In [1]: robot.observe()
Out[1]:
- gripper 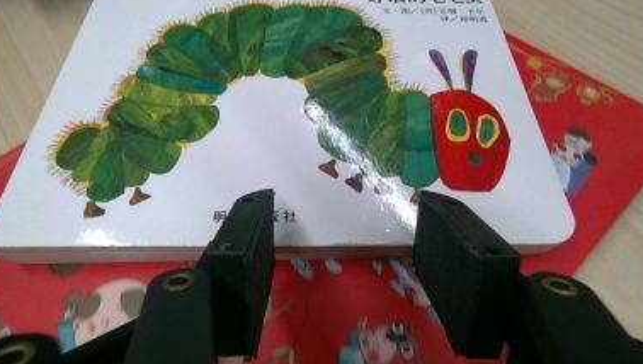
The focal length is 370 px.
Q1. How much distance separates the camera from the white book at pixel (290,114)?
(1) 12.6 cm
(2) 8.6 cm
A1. 1

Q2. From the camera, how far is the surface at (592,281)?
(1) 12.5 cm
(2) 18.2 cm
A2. 1

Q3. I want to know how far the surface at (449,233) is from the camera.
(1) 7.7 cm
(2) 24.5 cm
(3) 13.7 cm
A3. 1

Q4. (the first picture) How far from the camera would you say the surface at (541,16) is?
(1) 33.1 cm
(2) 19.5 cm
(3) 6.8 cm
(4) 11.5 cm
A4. 2

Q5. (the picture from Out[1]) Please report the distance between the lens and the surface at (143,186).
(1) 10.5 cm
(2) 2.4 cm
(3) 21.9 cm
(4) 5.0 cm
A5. 1

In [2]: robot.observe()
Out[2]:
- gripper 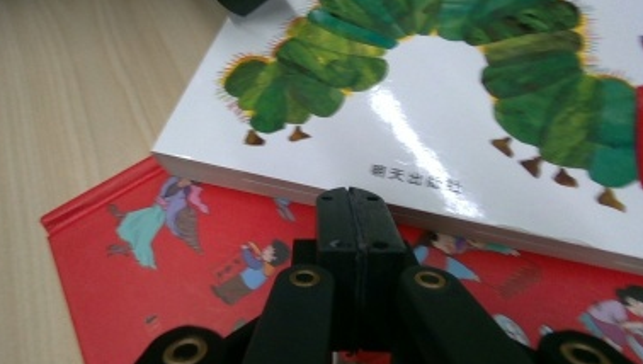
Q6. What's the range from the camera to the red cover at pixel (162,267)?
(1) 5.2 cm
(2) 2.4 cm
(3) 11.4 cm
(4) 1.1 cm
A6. 3

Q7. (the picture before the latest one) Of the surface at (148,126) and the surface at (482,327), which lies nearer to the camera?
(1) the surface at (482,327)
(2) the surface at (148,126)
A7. 1

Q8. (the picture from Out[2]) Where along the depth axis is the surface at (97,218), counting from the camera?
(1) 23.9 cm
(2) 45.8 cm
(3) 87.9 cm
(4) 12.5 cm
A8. 4

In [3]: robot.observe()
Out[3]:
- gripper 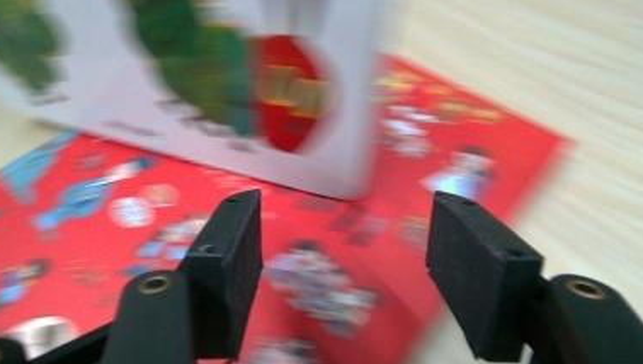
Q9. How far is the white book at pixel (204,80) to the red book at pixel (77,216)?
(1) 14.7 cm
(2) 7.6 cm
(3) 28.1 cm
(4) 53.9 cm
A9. 2

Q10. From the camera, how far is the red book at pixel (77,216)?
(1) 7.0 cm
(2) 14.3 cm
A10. 2

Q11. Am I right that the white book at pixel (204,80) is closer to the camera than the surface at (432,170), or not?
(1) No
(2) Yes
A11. 2

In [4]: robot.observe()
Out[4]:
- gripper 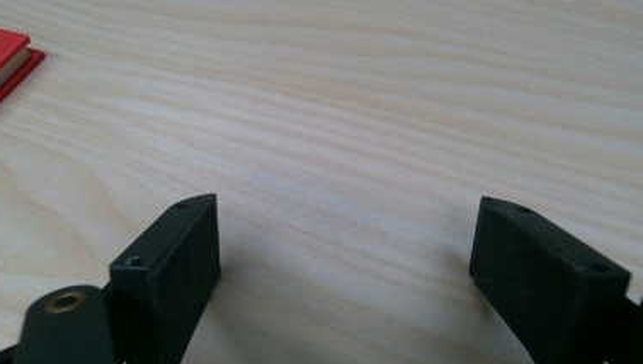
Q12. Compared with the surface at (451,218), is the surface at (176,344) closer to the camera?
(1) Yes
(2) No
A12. 1

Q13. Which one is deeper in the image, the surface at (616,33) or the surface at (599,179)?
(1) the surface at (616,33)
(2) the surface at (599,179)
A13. 1

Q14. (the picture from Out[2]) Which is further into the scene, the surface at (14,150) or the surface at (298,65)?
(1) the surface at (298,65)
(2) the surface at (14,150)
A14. 2

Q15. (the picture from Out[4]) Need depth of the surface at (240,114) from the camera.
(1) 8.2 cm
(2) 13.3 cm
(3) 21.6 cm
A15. 2

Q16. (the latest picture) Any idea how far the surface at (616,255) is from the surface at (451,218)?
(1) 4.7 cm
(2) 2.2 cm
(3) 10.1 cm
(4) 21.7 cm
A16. 1

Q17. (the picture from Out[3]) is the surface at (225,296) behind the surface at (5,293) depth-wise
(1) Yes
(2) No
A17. 2

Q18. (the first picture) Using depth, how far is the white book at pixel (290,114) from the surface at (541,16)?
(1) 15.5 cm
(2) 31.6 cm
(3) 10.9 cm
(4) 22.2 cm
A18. 1

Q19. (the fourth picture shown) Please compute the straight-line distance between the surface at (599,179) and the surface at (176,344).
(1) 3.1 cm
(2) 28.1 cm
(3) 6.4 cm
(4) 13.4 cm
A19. 4

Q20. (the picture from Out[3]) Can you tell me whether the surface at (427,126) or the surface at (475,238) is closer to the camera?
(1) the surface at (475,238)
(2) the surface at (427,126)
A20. 1

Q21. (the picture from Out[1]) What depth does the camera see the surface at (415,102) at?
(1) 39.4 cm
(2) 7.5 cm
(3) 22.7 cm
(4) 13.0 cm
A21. 4

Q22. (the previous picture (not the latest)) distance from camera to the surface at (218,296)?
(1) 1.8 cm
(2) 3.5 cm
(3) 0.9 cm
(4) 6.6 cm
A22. 4

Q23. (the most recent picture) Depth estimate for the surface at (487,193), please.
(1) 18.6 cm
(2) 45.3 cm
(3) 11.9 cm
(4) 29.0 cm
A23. 3

